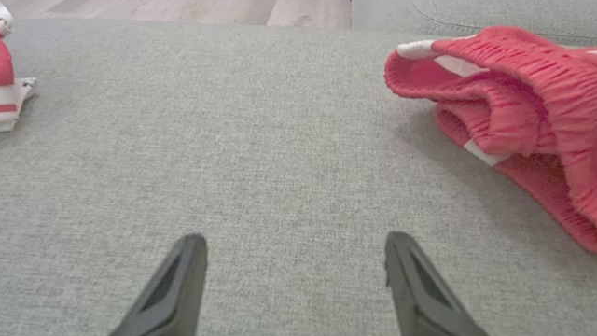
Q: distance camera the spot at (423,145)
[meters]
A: Estimated at 0.220 meters.
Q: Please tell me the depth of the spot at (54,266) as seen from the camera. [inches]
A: I'd say 6.2 inches.
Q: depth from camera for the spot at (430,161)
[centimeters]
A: Somewhere near 21.0 centimeters.
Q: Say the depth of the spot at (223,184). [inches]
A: Estimated at 7.6 inches.
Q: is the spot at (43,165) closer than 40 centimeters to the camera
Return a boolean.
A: true
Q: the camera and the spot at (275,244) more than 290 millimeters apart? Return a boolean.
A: false
